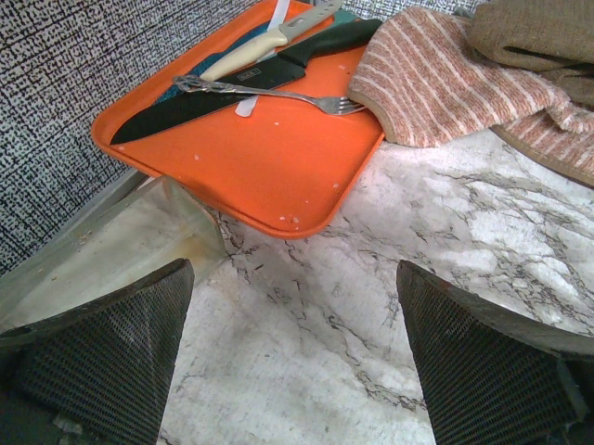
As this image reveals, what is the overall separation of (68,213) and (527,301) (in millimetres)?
367

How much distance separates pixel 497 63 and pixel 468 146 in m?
0.069

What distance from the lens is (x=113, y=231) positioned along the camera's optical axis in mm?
225

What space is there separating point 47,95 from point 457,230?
0.317 metres

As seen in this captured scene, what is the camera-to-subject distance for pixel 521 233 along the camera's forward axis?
268mm

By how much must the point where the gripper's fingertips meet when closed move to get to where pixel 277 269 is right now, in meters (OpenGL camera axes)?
(-0.007, -0.012, -0.093)

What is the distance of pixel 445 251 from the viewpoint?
10.05 inches

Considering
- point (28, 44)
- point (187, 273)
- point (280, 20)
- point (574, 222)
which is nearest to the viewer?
point (187, 273)

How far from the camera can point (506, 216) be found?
0.906 ft

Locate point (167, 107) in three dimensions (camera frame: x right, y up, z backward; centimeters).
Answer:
(-11.7, 10.6, -32.8)

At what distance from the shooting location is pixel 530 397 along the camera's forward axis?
0.214 feet

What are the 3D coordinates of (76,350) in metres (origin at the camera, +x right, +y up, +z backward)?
(-0.045, -0.026, -0.073)

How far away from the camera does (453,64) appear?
12.17 inches

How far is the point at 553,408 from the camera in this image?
0.061 m

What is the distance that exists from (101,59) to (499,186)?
1.113 feet

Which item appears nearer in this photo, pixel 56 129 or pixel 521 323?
pixel 521 323

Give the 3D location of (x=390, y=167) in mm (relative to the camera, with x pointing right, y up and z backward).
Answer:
(78, 47, -302)

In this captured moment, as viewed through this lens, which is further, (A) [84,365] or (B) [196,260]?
(B) [196,260]

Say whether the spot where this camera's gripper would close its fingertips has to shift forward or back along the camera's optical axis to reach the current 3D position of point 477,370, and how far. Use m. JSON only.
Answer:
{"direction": "back", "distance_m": 0.066}

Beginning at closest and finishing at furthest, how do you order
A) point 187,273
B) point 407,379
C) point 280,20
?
1. point 187,273
2. point 407,379
3. point 280,20

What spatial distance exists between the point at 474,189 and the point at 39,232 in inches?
14.15

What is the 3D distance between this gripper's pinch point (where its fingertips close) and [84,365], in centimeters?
8.4

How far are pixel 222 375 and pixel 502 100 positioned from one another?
0.286m

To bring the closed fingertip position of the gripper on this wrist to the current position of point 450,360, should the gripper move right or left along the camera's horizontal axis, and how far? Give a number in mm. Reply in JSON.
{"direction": "right", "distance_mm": 48}

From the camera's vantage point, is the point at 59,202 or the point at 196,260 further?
the point at 59,202

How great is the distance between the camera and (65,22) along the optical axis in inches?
10.04

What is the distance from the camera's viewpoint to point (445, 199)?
0.284 m
